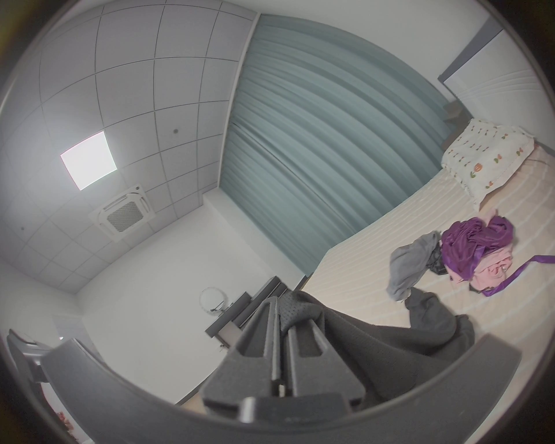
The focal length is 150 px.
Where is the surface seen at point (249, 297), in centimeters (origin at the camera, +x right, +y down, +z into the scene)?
(-48.7, 135.5, 249.0)

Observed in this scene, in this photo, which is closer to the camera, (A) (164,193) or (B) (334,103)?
(B) (334,103)

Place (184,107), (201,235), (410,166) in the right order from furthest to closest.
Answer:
(201,235), (184,107), (410,166)

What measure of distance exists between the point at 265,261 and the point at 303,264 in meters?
0.78

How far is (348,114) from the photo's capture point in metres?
1.17

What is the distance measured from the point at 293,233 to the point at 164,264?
2639 millimetres

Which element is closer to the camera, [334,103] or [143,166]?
[334,103]

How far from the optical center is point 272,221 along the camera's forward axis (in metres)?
2.82

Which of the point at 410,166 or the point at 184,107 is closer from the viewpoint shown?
the point at 410,166

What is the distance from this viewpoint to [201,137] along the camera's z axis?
2.02 metres

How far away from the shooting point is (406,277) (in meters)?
0.45

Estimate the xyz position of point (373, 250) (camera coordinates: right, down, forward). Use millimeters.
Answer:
(672, 194, 920)

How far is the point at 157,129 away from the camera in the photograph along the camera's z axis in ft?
4.44

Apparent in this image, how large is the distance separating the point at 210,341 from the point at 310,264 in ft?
7.90

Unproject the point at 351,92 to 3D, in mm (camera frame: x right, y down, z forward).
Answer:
(700, -1216, 1030)

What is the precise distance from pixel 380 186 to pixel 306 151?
933 millimetres

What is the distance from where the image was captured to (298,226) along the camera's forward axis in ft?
8.06

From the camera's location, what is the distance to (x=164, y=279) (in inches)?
94.21

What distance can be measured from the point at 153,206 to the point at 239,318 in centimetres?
248.0

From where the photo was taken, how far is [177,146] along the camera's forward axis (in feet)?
5.92

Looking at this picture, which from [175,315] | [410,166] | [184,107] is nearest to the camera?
[410,166]

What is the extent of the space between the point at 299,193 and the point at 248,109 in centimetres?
143.7

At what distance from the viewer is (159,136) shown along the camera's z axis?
4.780 ft
